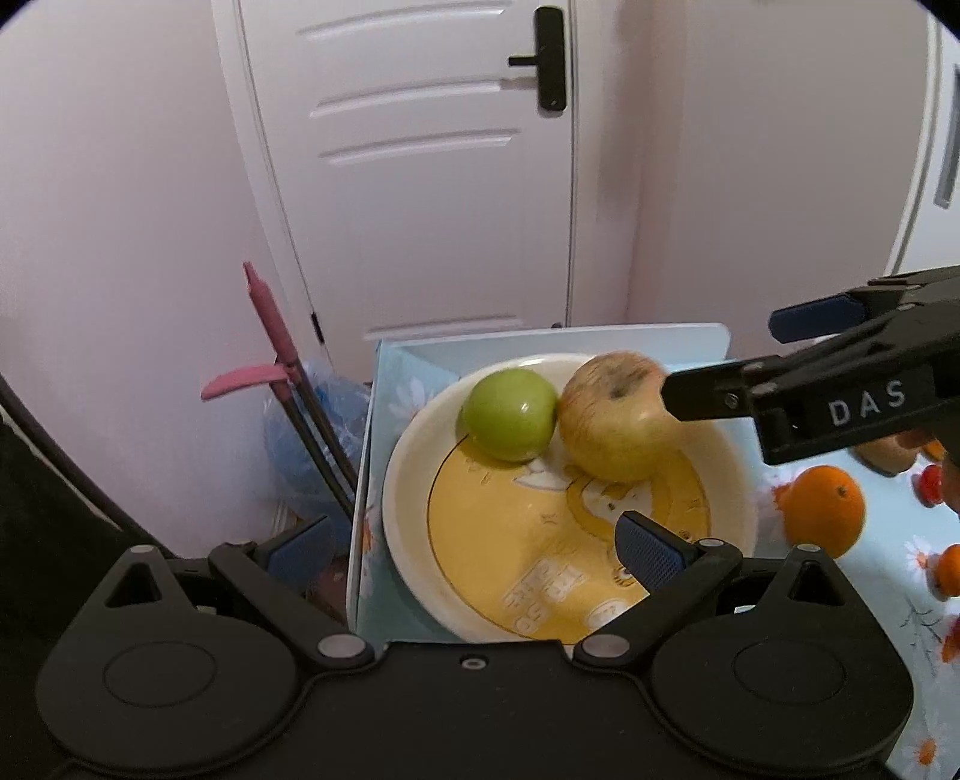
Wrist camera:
[request] If the small orange seen at (x=825, y=507) should be pushed away from the green apple, do the fingers go on its left or right side in the camera image?
Options: left | right
[reply] left
[request] If my eyes are on the green apple and I'm where the camera is, should I glance right or left to spot the small orange seen at (x=825, y=507)?
Options: left | right
[reply] right
